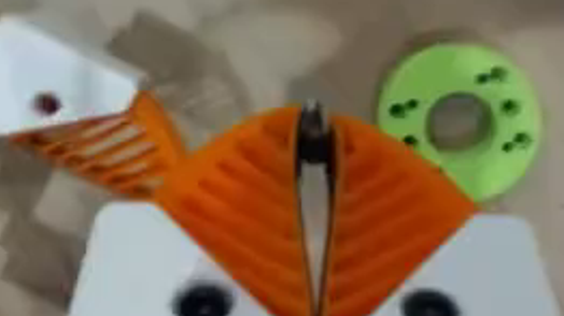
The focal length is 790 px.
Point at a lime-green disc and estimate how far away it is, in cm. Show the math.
Location: (448, 69)
Edge pixels: (403, 62), (532, 160)
Apparent size = √((532 − 403)² + (160 − 62)²) = 162 px
Real size ≈ 8.9 cm
Depth = focal length × real size / apparent size = 790 × 8.9 / 162 = 43.4 cm
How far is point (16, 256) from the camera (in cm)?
47.3
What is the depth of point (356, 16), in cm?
43.8
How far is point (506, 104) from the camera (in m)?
0.430
